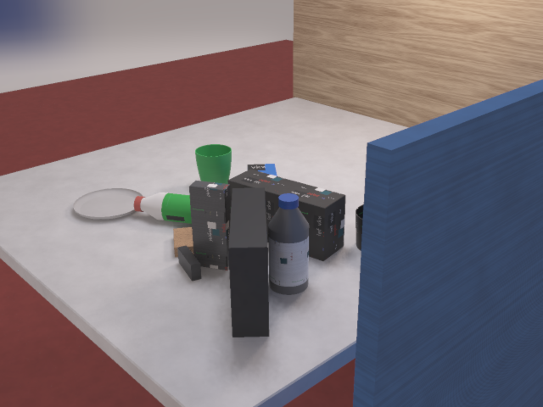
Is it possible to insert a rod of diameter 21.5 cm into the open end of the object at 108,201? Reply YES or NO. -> NO
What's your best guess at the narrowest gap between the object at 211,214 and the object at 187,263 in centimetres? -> 0.4 cm
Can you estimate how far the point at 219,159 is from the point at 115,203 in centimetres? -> 22.8 cm
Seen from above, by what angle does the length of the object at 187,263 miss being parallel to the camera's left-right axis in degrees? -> 64 degrees
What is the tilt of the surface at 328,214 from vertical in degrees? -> 0 degrees
